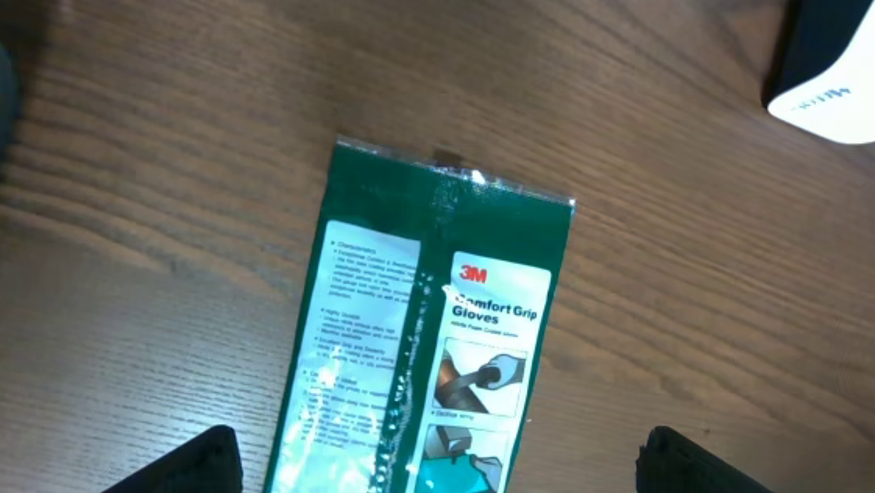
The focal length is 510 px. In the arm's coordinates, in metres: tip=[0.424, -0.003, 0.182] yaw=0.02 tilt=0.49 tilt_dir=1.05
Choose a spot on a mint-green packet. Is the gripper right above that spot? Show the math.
Mint-green packet: at (440, 242)
Spot straight below the gripper: (347, 324)
Error right in the picture ≈ 0.049 m
Error up in the picture ≈ 0.043 m
Picture right, in the arm's axes = (cos(yaw), sin(yaw)) = (cos(0.02), sin(0.02)) = (1.000, 0.020)
Picture up, in the arm's axes = (-sin(yaw), cos(yaw)) = (-0.020, 1.000)
Move = error right × picture right + error up × picture up = 0.049 × (1.000, 0.020) + 0.043 × (-0.020, 1.000) = (0.048, 0.044) m
Target = tip + move = (0.424, -0.003) + (0.048, 0.044) = (0.472, 0.041) m
Distance to move = √(0.048² + 0.044²) = 0.065 m
Lined up (within 0.02 m)? 0.065 ≥ 0.02, so no
